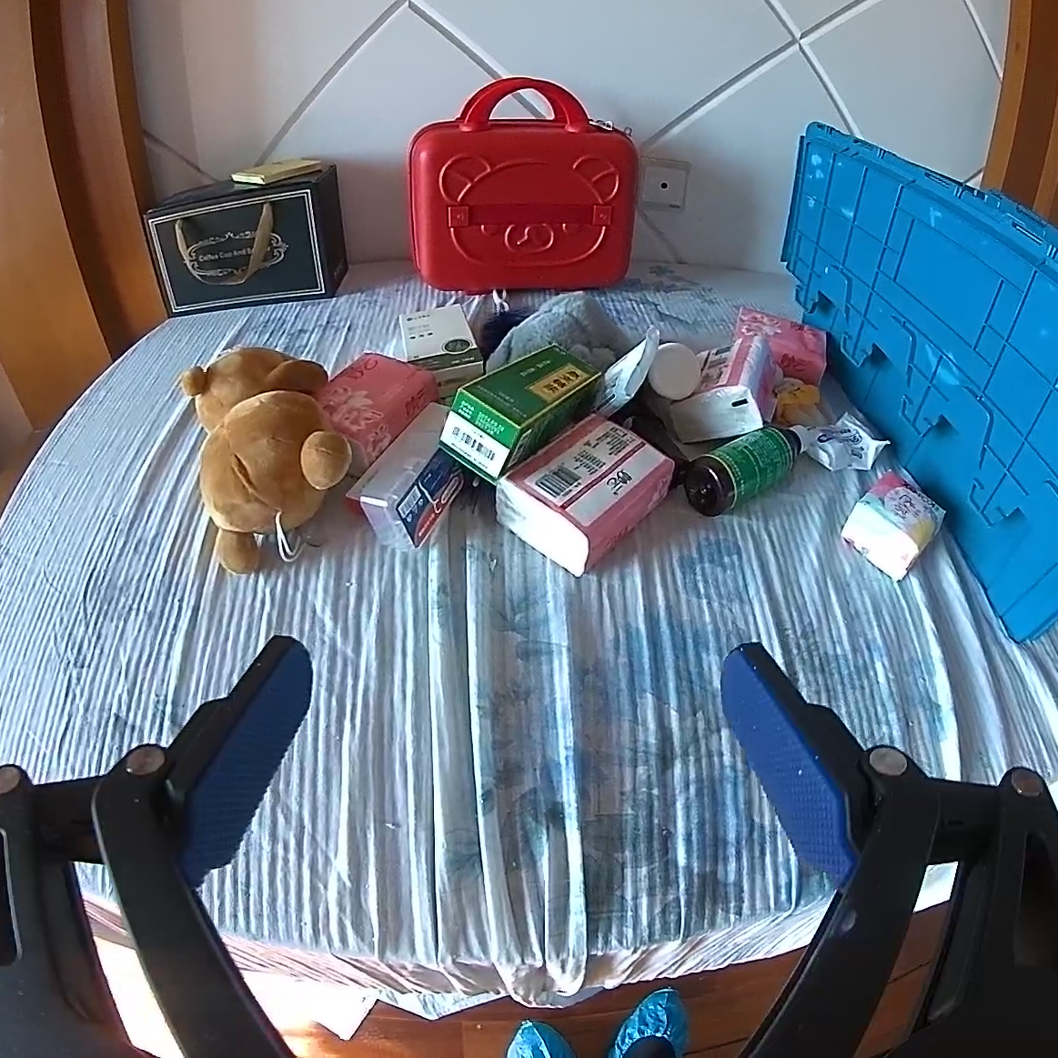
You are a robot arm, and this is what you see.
(1) In terms of the image's left and right, which way does the small pastel tissue pack @ [891, 522] go to reach the pink tissue pack @ [586, 490]?
Solution: left
(2) If the fingers spread to 7 inches, is the green box @ [522, 408] too wide for them? Reply YES or NO.
Solution: NO
(3) Is the pink tissue pack @ [586, 490] a place that the dark gift box @ [245, 245] reaches by moving closer to the camera or farther from the camera?
Solution: closer
(4) From what you can see, is the pink tissue pack @ [586, 490] narrow enough to fit between fingers opened to 2 inches? Reply YES or NO.
Solution: NO
(5) With the red bear-face case @ [522, 195] as the fixed target, is the small pastel tissue pack @ [891, 522] moved down or up in the image?
Solution: up
(6) i want the red bear-face case @ [522, 195] where the green label @ [750, 468] is. how far left/right, up/down and forward/back in camera terms? I need it in inches. Count right and up and forward as positive.
Solution: [6.9, -13.2, -7.5]
